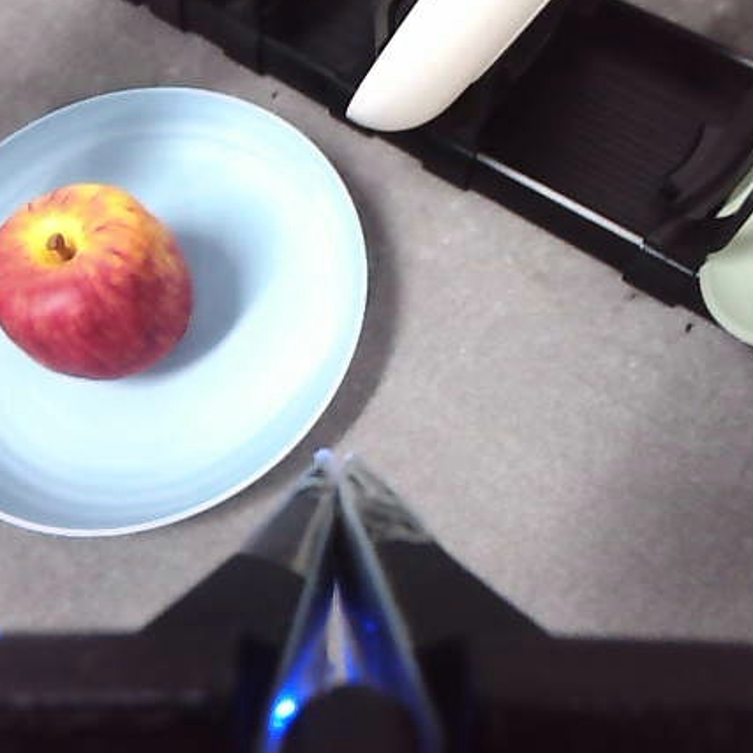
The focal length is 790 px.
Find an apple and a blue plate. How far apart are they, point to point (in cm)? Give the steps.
Apple: at (87, 277), depth ≈ 27.6 cm
Blue plate: at (52, 452), depth ≈ 32.2 cm
Offset across the image ≈ 7.4 cm
Depth offset = 32.2 − 27.6 = 4.6 cm
Total distance = √(offset across the image² + depth offset²) = √(7.4² + 4.6²) = 8.7 cm
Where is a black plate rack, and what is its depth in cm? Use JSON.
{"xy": [616, 126], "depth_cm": 35.6}
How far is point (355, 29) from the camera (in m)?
0.393
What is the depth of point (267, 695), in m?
0.071
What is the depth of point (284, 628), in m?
0.081
